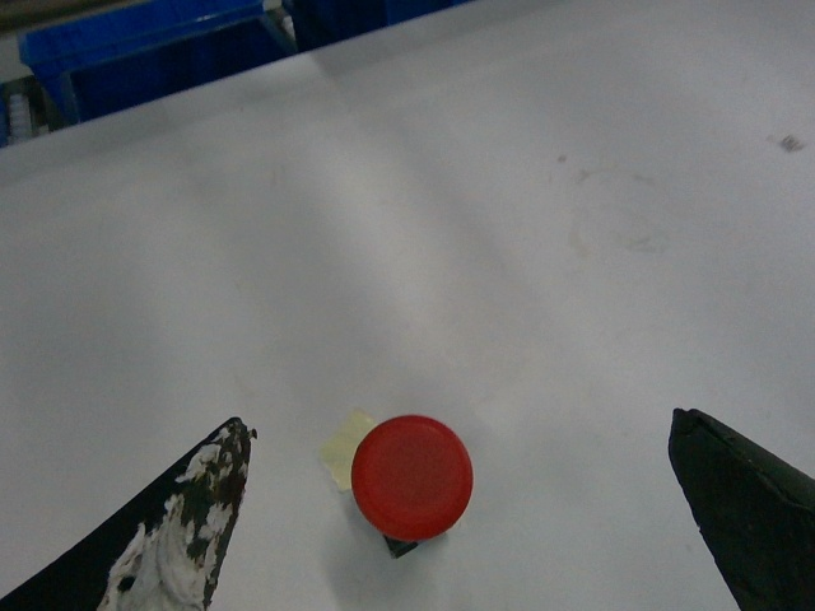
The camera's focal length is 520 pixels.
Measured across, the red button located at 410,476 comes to 3.7 centimeters.
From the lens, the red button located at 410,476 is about 15.7 centimeters away.
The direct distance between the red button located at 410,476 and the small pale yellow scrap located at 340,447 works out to 8.2 centimeters.
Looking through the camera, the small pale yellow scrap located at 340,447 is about 23.1 centimeters away.
